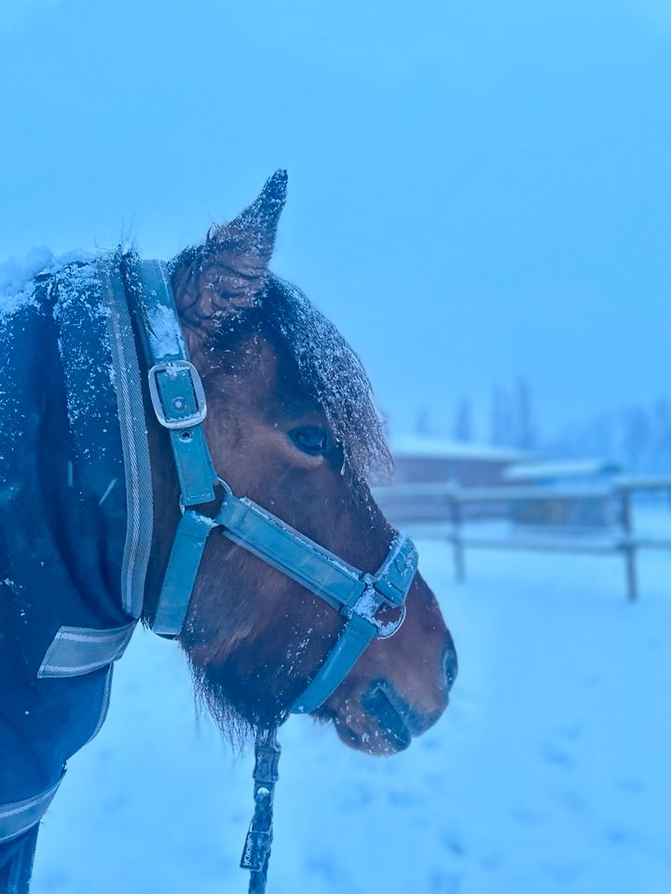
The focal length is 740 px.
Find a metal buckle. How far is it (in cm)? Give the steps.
Location: (197, 388)
Edge pixels: (167, 360), (188, 427)
Apparent span = √((188 - 167)² + (427 - 360)²) = 70 px
Real span ≈ 6.0 cm
Distance from the camera = focal length × real span / apparent span = 740 × 6.0 / 70 = 63.4 cm
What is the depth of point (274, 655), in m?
0.730
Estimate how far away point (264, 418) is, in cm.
68.8
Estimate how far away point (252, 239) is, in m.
0.690
